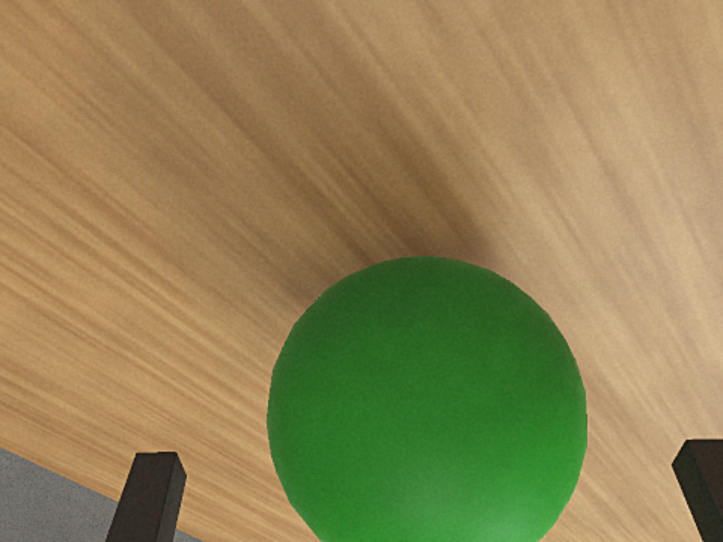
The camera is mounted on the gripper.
1. How far is the point at [210, 533] to the point at [71, 524] (inches)? Answer in JSON.
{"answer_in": 95.8}
2. Estimate the real-world distance between the ball near [427, 408] and the point at [125, 475]. Answer in inches. Answer in JSON.
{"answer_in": 6.4}
3. what is distance between the point at [57, 506] and the point at [668, 497]
Answer in inches. Answer in JSON.
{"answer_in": 95.2}
4. From this vantage point, how far off is the ball near [427, 408] (inches)? Answer in JSON.
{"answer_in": 4.0}
5. hey which is further back, the point at [125, 475] or the point at [71, 524]
Answer in JSON.
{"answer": "point at [71, 524]"}
6. Distance of the point at [57, 506] from the lens (inches)? Answer in JSON.
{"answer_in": 86.8}
7. what depth is the point at [668, 497] at
Answer in inches. Answer in JSON.
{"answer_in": 9.3}
8. Of the two, the point at [210, 533] and the point at [399, 51], which one is farther back? Answer in JSON.
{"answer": "point at [210, 533]"}
